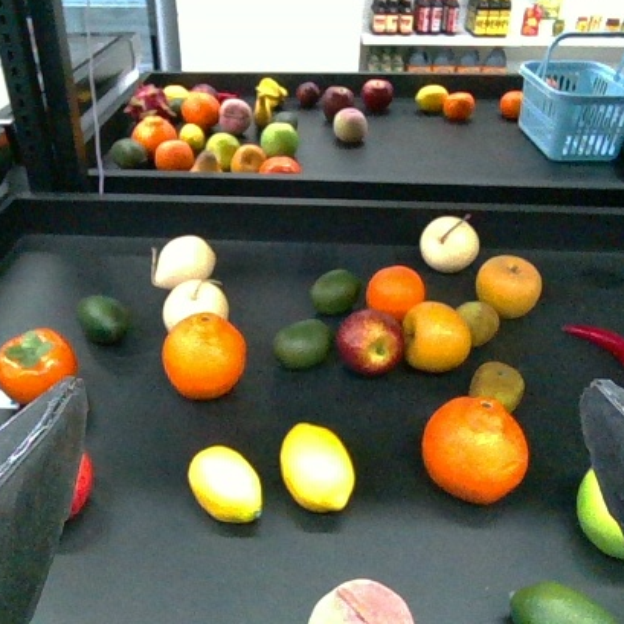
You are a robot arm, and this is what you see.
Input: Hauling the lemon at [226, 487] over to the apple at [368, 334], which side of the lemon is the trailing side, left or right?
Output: left
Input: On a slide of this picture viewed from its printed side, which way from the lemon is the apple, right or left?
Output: right
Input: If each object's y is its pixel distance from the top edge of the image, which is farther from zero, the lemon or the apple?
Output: the lemon
